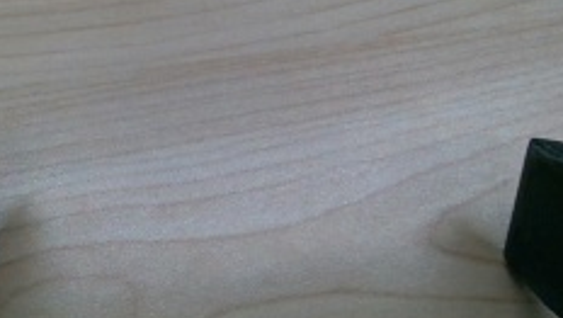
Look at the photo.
3D distance between point (406, 15) and point (137, 69) ... 0.062 m
depth at point (146, 59) ... 0.111 m
point (49, 178) camera depth ... 0.097 m
point (343, 30) camera depth ... 0.120 m
real distance point (49, 178) to point (343, 30) ... 0.071 m
camera depth of point (124, 229) ... 0.096 m
distance camera to point (137, 69) ... 0.109 m
camera range to point (231, 59) ... 0.114 m
